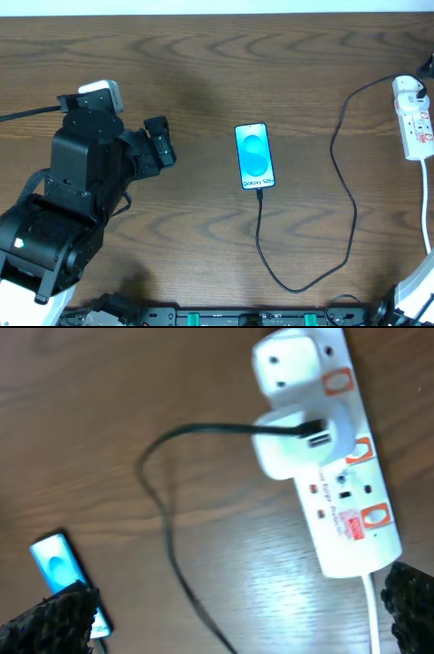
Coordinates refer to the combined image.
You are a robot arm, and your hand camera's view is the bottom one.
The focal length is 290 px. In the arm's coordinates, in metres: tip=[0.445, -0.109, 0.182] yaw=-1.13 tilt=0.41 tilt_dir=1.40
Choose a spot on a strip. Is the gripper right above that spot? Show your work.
Strip: at (343, 482)
Spot straight below the gripper: (297, 489)
Error right in the image: about 0.039 m
Error up in the image: about 0.014 m
Image right, in the arm's axes = (cos(yaw), sin(yaw)) = (cos(-1.13), sin(-1.13)) = (0.427, -0.904)
Image up, in the arm's axes = (-sin(yaw), cos(yaw)) = (0.904, 0.427)
Move = error right * image right + error up * image up = 0.039 * (0.427, -0.904) + 0.014 * (0.904, 0.427) = (0.029, -0.029) m
Goal = tip + move = (0.445, -0.109) + (0.029, -0.029) = (0.474, -0.138) m
Distance to move = sqrt(0.029^2 + (-0.029)^2) = 0.041 m
Lined up (within 0.02 m)? 0.041 >= 0.02, so no
